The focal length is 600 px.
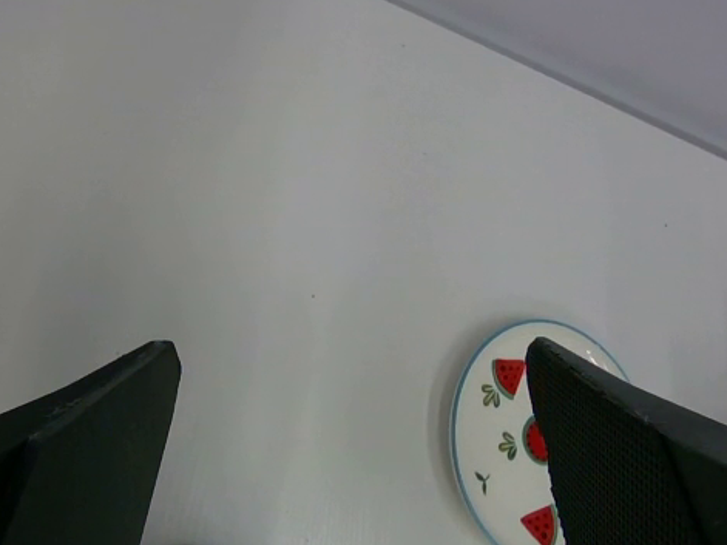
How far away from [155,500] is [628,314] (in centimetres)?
46.1

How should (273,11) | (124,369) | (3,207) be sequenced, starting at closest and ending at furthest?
(124,369) → (3,207) → (273,11)

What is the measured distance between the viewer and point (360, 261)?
1.582ft

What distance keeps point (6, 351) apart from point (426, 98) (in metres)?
0.404

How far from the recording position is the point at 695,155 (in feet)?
2.356

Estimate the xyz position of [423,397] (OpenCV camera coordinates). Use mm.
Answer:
(47, 98, 472)

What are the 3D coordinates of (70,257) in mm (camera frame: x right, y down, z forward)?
(-193, -10, 389)

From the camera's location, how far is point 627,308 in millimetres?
596

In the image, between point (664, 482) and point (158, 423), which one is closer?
point (664, 482)

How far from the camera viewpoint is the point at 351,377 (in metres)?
0.450

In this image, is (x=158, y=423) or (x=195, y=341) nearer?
(x=158, y=423)

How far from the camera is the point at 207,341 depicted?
413 millimetres

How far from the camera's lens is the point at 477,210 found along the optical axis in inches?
21.64

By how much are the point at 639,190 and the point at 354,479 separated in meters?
0.445

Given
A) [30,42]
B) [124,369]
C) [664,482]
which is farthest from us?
[30,42]

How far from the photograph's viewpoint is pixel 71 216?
397 millimetres

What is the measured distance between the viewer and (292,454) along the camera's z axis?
1.364ft

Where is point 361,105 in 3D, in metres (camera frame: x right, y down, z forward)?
(-0.002, -0.146, 0.528)

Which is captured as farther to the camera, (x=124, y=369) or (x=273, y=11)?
(x=273, y=11)

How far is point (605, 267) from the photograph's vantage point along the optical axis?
59.9 cm

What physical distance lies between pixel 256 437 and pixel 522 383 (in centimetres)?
22.9

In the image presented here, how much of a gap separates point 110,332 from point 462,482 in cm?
27.2

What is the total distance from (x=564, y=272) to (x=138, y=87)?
40.4 cm
